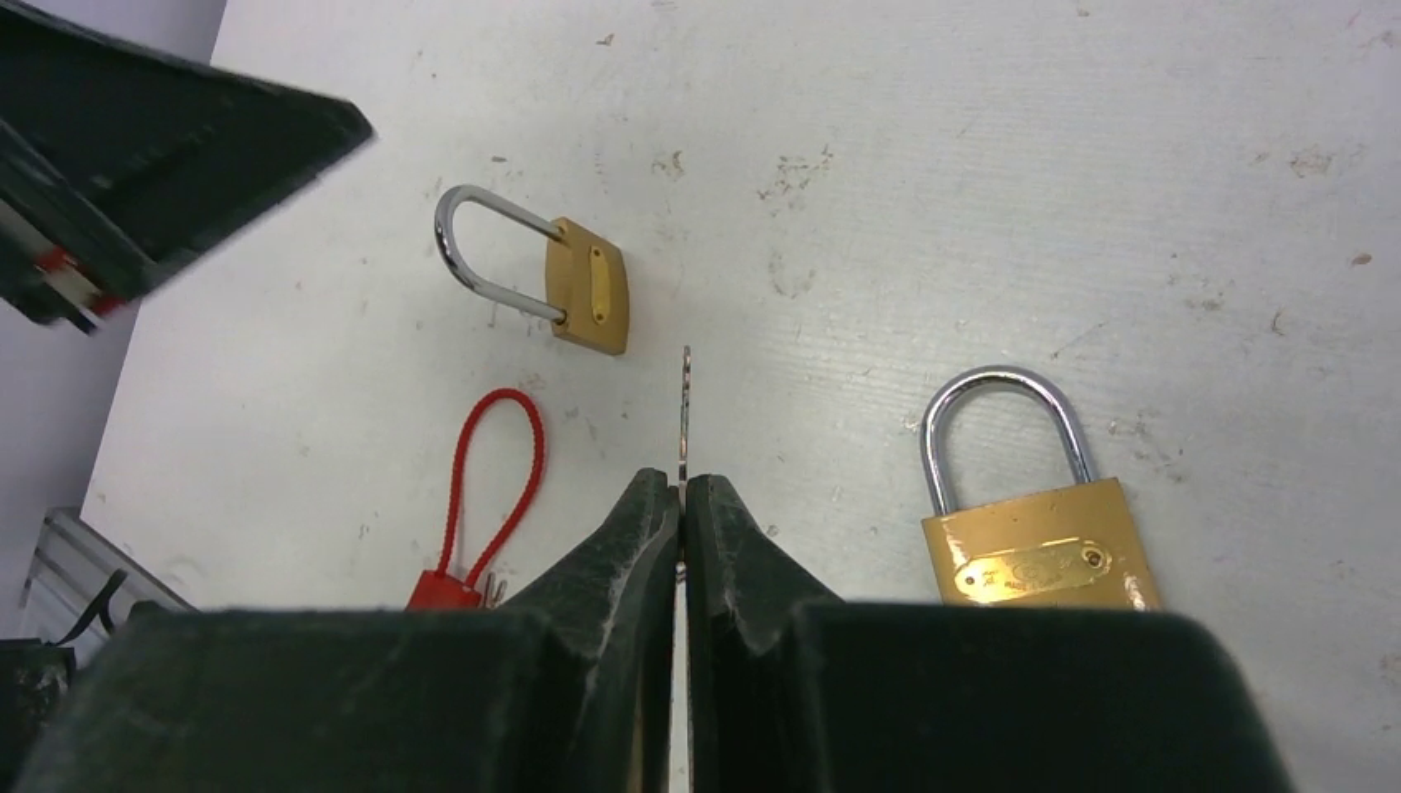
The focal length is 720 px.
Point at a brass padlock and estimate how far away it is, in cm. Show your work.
Pixel: (1043, 549)
Opposite edges: (930, 489), (1120, 489)
Span in the image = 1120 - 930 = 190 px
Real span ≈ 6.3 cm
Depth = focal length × real span / span in the image = 720 × 6.3 / 190 = 23.9 cm
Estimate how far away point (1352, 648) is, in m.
0.212
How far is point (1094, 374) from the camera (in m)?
0.256
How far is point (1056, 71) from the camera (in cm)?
27.8
